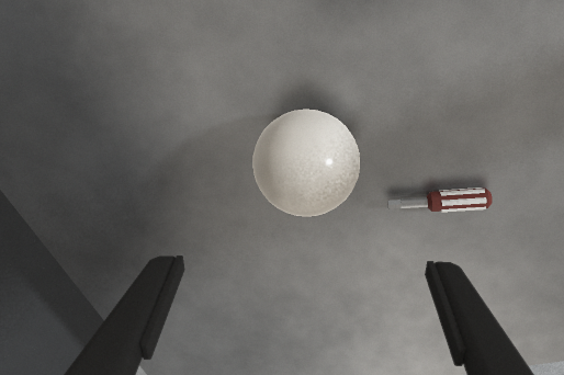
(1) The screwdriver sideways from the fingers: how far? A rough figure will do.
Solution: Approximately 105 millimeters right.
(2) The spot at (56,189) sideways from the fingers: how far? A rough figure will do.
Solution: Approximately 219 millimeters left.
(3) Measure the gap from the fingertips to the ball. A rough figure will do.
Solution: Estimated at 179 millimeters.
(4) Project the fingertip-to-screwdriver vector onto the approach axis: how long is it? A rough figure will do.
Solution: About 215 millimeters, forward only.
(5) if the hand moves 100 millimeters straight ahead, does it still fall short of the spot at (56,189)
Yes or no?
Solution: yes
